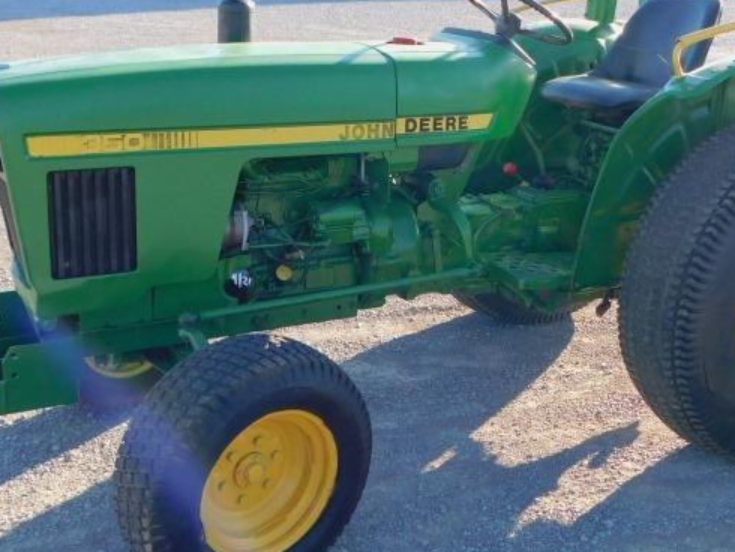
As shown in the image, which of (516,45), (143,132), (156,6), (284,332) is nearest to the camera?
(143,132)

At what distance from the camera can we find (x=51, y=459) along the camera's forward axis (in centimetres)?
326

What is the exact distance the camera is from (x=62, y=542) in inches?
113

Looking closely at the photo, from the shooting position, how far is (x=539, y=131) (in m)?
3.67

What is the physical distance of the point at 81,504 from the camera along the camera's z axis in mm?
3033

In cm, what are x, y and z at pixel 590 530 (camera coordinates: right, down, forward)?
(62, 70, 294)

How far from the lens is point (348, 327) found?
4.20 m

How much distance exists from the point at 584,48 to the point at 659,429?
1.38 meters

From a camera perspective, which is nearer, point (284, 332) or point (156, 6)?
point (284, 332)

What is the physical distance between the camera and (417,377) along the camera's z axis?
3.81 m

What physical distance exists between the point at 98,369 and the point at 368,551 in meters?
0.95

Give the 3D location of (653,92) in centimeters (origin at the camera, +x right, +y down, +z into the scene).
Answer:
(93, -60, 332)

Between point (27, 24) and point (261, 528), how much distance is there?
394 inches

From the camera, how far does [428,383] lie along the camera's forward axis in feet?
12.3

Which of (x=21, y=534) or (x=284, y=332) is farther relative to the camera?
(x=284, y=332)

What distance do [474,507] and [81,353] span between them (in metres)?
1.18

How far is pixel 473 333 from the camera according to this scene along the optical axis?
165 inches

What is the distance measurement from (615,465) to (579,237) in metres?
0.71

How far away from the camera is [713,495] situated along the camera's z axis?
10.2 ft

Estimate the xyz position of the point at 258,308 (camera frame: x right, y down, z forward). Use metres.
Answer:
(-0.31, 0.09, 3.00)

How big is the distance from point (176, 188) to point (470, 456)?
1.28m

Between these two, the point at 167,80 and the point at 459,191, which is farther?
the point at 459,191

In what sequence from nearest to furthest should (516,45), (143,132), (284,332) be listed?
(143,132), (516,45), (284,332)
